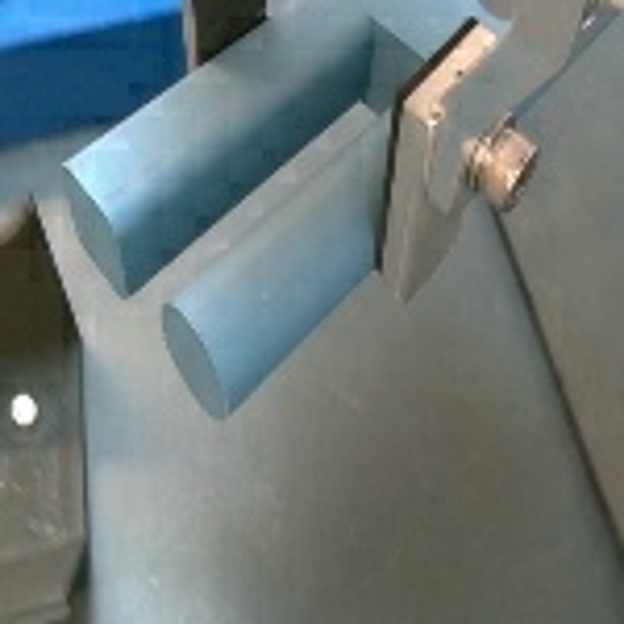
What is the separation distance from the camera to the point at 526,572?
0.851 ft

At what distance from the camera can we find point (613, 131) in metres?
0.289

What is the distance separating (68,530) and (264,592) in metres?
0.079

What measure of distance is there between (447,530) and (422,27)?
0.163 m

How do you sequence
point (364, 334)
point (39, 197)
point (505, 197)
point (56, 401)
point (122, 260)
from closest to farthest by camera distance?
1. point (505, 197)
2. point (122, 260)
3. point (56, 401)
4. point (364, 334)
5. point (39, 197)

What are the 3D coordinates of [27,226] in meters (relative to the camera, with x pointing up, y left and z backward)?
(0.024, 0.106, -0.236)

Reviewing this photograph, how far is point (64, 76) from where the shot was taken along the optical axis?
1.073 feet

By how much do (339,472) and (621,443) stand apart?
0.371ft

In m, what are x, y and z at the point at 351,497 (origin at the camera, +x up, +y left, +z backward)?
(-0.057, -0.016, -0.270)

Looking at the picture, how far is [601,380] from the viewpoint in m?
0.275

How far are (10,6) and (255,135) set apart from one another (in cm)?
24.2

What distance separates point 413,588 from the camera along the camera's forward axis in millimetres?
255

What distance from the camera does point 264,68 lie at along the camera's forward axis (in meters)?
0.146

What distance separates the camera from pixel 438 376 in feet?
0.966

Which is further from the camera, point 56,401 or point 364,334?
point 364,334

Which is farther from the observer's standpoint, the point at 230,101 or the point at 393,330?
the point at 393,330

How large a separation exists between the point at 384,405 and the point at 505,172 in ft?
0.614

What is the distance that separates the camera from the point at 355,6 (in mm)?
158

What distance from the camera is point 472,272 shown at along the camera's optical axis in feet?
1.048

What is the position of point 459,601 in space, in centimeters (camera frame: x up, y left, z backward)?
(-8.3, -5.6, -25.4)

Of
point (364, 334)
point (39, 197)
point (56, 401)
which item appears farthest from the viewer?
point (39, 197)

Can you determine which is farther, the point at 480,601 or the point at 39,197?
the point at 39,197
